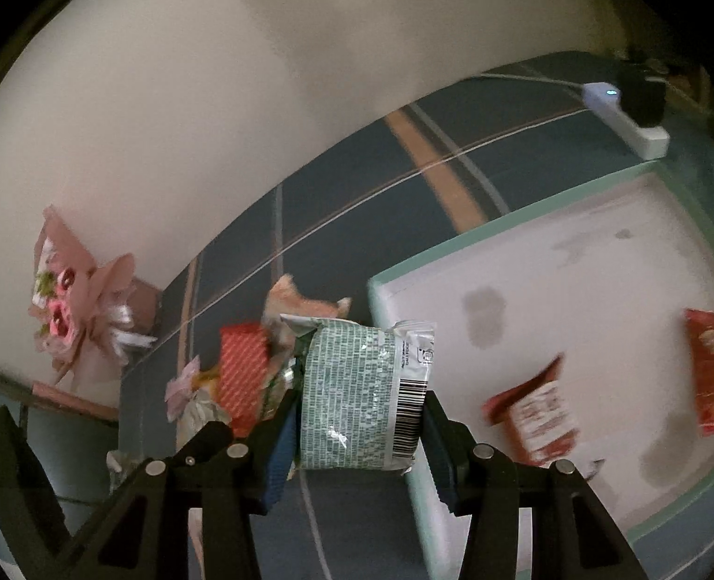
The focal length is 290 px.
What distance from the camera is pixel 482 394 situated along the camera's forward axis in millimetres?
168

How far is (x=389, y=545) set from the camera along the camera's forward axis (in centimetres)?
14.6

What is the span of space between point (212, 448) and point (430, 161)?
314 millimetres

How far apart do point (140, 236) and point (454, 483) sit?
60.4cm

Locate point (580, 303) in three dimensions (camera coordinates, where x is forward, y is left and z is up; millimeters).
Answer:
(155, -155, -5)

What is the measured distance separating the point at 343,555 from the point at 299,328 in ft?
0.66

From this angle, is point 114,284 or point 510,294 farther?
point 114,284

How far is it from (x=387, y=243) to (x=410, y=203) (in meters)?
0.05

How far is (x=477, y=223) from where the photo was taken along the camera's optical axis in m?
0.23

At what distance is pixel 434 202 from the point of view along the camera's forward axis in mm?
257

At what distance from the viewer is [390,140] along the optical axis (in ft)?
1.10

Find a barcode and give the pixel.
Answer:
[408,418]

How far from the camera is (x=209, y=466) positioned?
6.0cm

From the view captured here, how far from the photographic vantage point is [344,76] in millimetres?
316

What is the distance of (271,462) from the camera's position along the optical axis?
67mm

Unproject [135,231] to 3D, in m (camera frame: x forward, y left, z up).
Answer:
(0.420, 0.422, 0.125)

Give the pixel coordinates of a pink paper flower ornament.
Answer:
(72, 309)

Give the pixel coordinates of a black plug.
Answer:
(644,100)

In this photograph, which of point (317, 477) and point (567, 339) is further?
point (317, 477)

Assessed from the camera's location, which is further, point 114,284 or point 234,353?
point 114,284
